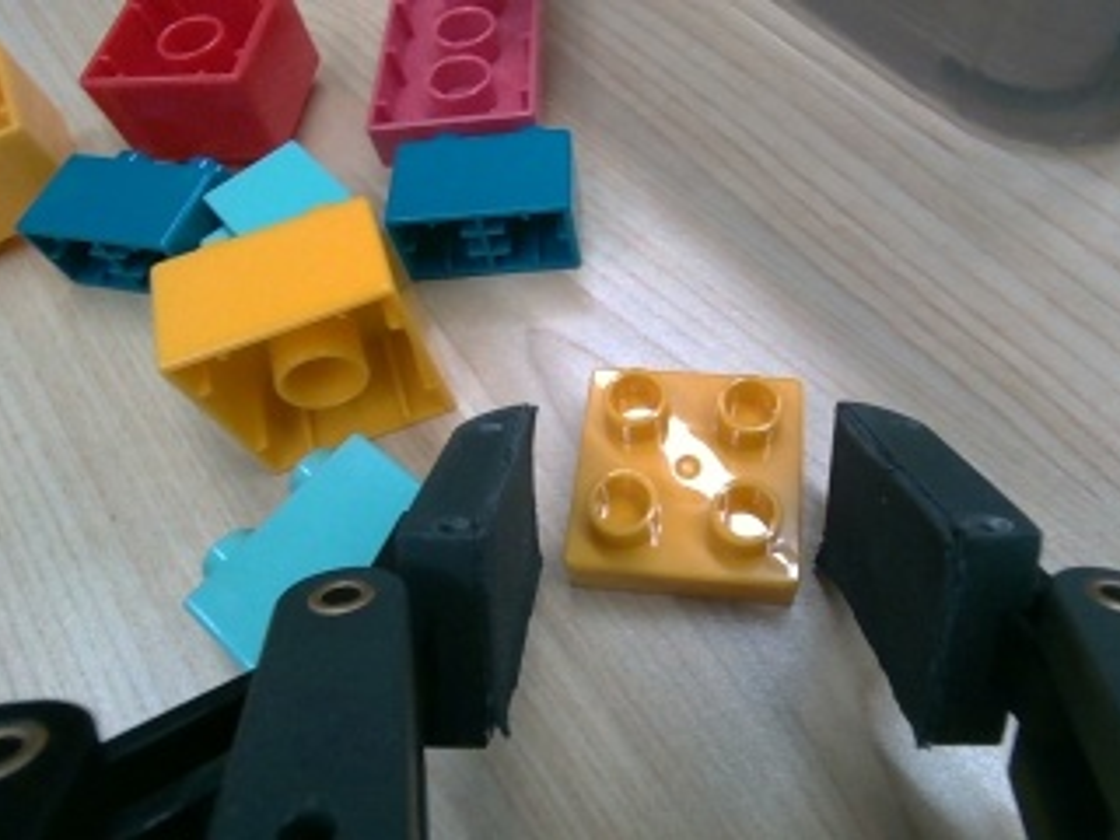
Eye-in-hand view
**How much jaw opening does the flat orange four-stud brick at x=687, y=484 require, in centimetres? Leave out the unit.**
3.0

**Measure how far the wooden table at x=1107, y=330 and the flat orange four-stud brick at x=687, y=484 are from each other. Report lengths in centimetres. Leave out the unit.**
7.7

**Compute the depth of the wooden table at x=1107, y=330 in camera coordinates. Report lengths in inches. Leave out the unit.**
4.8

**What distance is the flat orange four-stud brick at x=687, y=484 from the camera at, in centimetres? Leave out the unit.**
10.4

